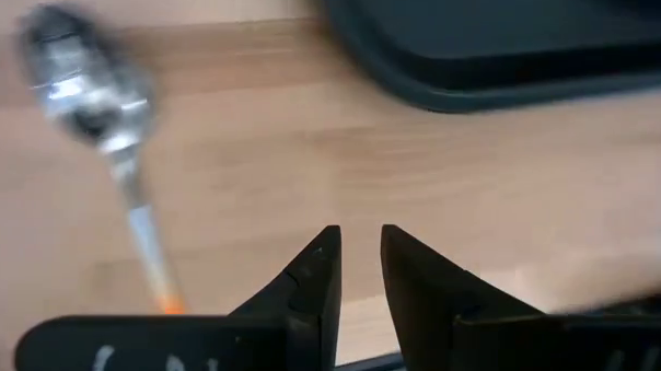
* **the spoon side relative to gripper (left/right):** Left.
* **Hand cam up/down from the tool axis for the spoon:** Up.
* **depth reading for the spoon:** 142 millimeters.
